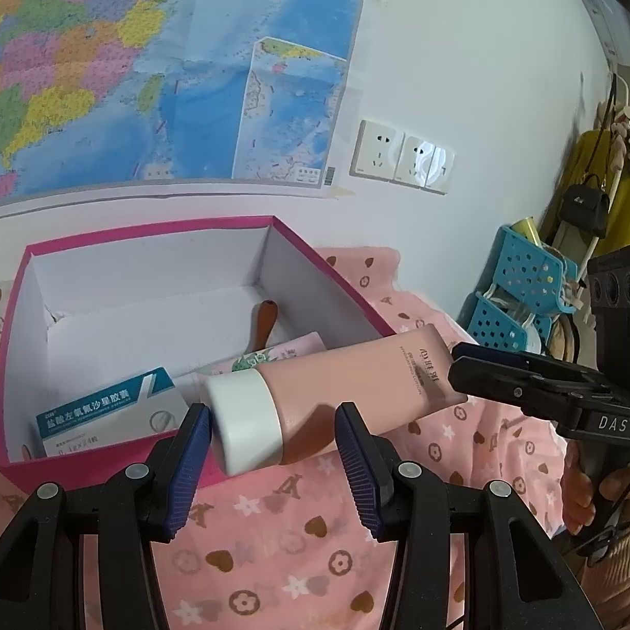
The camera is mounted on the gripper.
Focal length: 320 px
* **the pink patterned cloth at (274,553) depth estimate (centimetres):** 19.1
* **true width of the white cap at (248,442) (centimetres):** 2.4
* **farther from viewpoint the blue basket at (528,272) vs the white cap at (248,442):** blue basket
* **depth at the pale pink tube at (274,411) (centimetres):** 11.6
